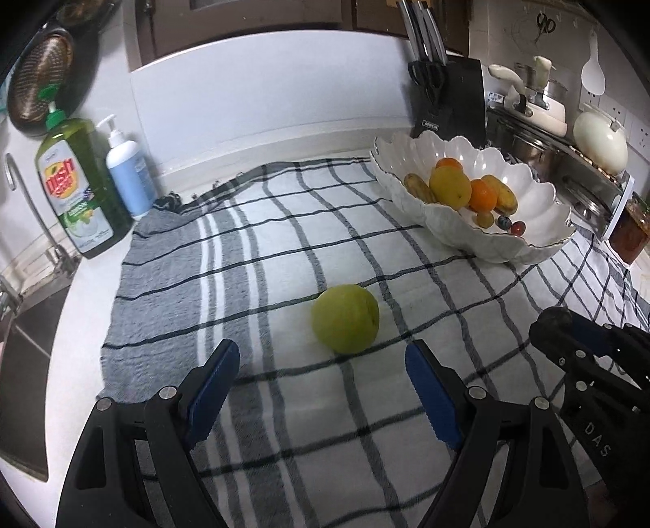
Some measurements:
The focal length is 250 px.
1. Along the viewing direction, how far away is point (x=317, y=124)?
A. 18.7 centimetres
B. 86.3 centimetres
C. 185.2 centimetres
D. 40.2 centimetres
D
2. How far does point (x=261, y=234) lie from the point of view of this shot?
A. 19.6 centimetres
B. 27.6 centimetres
B
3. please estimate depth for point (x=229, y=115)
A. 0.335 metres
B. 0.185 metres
A
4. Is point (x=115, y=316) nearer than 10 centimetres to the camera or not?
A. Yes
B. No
B
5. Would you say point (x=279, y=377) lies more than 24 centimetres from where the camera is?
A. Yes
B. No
B
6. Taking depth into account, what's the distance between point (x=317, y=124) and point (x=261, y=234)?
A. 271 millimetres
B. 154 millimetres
A
